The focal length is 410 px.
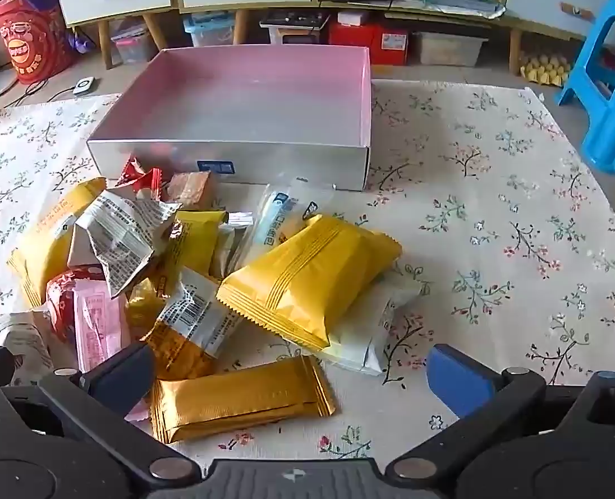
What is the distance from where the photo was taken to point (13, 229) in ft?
1.093

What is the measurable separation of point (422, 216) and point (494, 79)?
104.7cm

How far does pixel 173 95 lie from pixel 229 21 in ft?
2.671

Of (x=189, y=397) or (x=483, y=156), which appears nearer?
(x=189, y=397)

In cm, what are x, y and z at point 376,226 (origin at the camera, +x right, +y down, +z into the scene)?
(5.4, -1.8, 32.6)

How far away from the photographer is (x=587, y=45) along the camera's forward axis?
0.894 m

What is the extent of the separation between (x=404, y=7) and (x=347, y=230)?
99.5 cm

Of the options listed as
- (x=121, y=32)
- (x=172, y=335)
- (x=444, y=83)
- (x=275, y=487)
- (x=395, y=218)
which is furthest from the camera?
(x=121, y=32)

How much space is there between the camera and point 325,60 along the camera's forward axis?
0.445 metres

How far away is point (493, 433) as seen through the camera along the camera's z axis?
0.211 feet

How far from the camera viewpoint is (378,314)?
9.67 inches

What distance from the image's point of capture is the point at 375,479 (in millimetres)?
54

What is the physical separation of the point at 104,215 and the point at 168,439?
0.146 meters

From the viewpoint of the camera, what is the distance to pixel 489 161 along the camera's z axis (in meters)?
0.383

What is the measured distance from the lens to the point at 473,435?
2.50 inches

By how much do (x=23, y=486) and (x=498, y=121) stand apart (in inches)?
19.75

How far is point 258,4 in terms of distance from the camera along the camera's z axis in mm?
1013

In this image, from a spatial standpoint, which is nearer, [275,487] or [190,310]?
[275,487]

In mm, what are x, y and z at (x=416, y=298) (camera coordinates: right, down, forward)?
(76, 34, 284)

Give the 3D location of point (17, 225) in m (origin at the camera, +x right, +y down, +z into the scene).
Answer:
(-0.283, -0.023, 0.337)

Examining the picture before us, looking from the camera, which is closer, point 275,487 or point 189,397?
point 275,487

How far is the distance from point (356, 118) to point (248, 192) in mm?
152

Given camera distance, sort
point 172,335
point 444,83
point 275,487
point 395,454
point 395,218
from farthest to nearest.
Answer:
point 444,83, point 395,218, point 172,335, point 395,454, point 275,487
